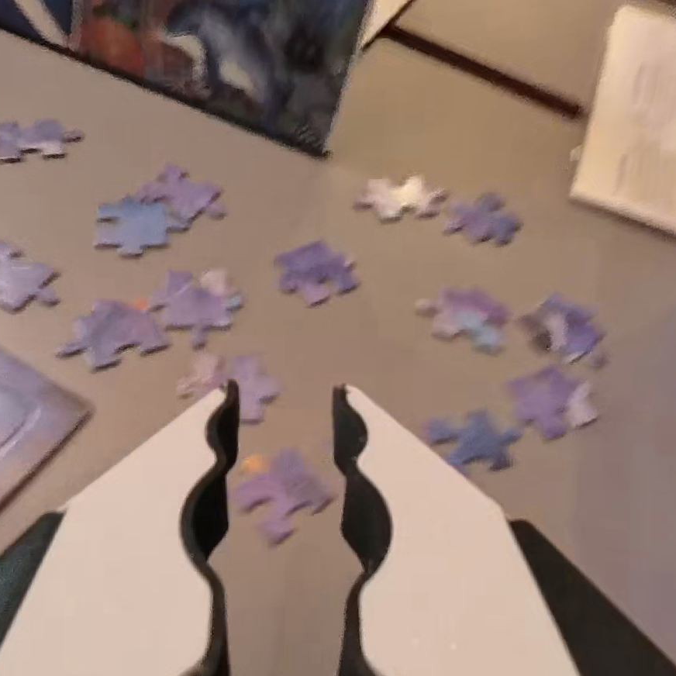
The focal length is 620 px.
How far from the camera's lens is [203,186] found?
32.2 cm

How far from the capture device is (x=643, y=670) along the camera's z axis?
0.069 m

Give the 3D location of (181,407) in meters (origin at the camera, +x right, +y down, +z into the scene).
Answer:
(-0.064, 0.030, 0.244)

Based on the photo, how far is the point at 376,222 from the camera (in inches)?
13.03

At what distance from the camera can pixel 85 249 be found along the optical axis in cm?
28.6

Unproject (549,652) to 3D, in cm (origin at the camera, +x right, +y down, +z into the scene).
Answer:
(2.4, 3.7, 7.0)

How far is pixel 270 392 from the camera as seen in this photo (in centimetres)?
25.5

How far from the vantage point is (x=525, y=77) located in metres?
0.434

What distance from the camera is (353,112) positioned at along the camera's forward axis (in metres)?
0.383

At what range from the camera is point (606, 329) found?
31.3 centimetres

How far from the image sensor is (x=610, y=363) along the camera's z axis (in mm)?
300
